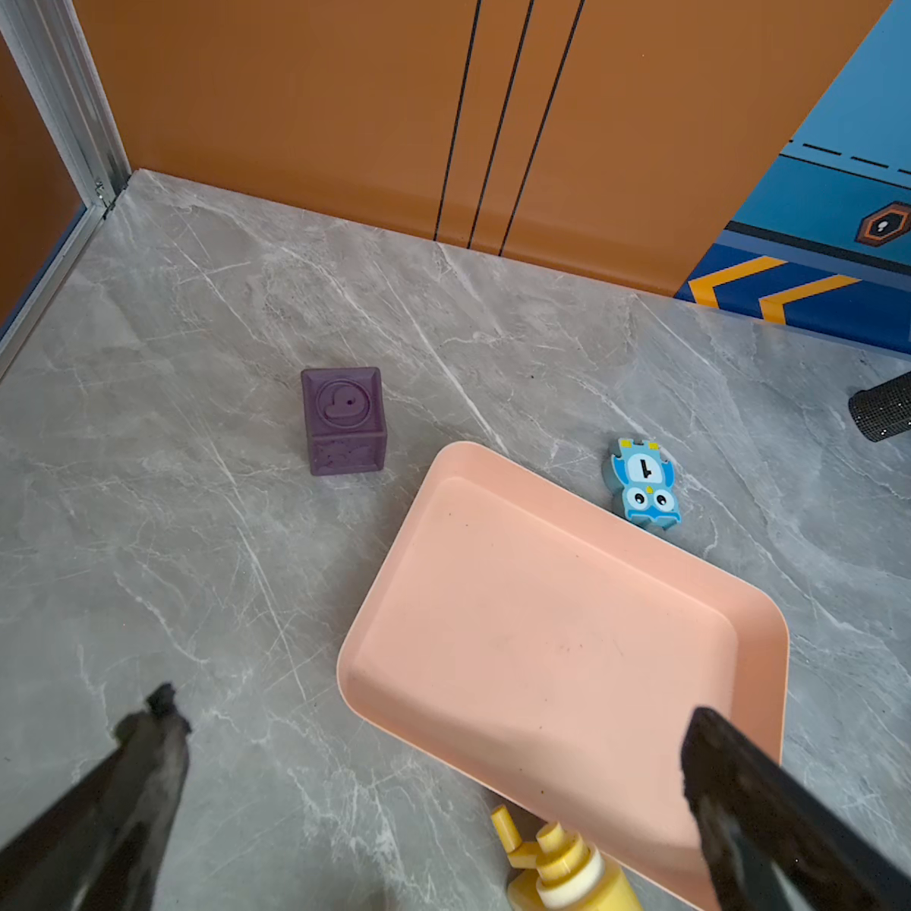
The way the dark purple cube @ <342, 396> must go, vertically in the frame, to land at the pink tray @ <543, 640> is down.
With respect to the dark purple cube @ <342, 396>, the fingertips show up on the right side of the frame.
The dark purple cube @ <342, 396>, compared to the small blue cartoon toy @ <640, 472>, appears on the left side in the image.
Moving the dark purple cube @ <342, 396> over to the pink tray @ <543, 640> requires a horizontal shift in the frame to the right.
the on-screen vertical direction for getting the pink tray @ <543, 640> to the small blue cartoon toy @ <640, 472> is up
